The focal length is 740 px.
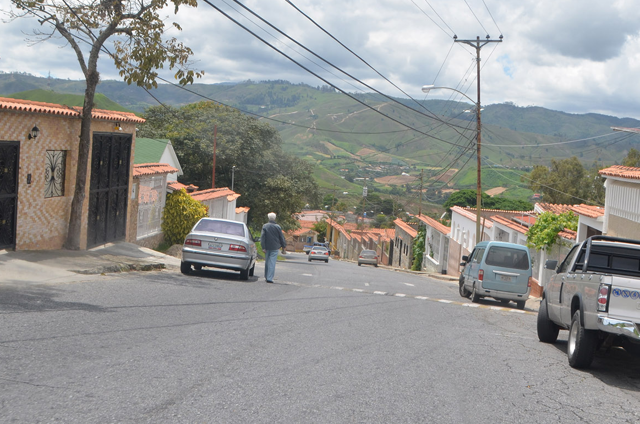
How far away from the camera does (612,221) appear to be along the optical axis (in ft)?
72.1

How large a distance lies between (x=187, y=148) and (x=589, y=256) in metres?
47.6

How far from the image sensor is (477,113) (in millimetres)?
35073

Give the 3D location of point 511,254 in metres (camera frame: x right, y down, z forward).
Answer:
(5.89, 1.31, 22.50)

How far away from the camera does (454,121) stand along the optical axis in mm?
55278

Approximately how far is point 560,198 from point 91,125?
4175 centimetres

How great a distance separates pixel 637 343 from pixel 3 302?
8.64 m

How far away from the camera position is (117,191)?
2489 centimetres

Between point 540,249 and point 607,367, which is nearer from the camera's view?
point 607,367

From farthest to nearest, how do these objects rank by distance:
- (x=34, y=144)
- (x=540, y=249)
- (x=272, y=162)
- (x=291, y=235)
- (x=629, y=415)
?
(x=291, y=235)
(x=272, y=162)
(x=540, y=249)
(x=34, y=144)
(x=629, y=415)

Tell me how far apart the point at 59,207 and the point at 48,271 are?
4813mm

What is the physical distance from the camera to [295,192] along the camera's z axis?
56185 millimetres

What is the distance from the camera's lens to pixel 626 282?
28.6ft

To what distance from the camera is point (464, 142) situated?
171ft

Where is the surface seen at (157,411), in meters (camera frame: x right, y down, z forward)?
(-1.23, 1.52, 5.91)

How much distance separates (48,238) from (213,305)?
902 cm

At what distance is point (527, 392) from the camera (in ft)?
25.3

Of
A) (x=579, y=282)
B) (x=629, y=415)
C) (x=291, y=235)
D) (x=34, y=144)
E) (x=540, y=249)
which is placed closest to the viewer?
(x=629, y=415)

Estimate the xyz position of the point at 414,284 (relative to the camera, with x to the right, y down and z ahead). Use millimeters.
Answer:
(3968, 3051, 31161)

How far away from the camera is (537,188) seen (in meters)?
59.6

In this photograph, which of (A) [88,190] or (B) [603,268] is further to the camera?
(A) [88,190]

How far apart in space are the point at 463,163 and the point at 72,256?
36.6m

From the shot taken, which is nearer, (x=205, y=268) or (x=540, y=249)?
(x=205, y=268)
